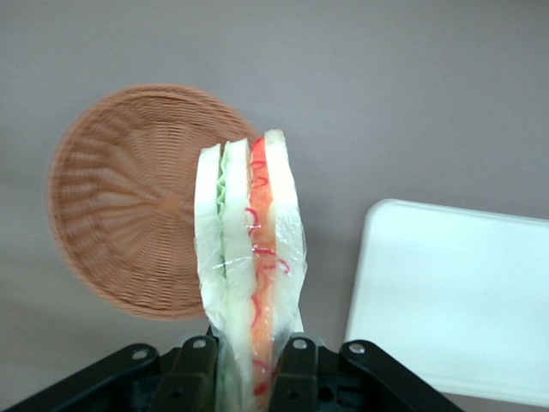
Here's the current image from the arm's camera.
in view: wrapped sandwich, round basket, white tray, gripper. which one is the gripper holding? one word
sandwich
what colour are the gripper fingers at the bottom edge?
The gripper fingers are black.
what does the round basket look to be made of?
It looks like woven wicker.
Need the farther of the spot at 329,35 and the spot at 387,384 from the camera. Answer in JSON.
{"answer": "spot at 329,35"}
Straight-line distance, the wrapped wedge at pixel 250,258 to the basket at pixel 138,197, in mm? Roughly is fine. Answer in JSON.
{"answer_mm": 363}
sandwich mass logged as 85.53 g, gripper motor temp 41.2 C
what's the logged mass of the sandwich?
85.53 g
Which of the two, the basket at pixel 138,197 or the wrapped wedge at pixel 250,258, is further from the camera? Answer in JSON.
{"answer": "basket"}
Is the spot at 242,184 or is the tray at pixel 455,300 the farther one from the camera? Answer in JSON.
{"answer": "tray at pixel 455,300"}
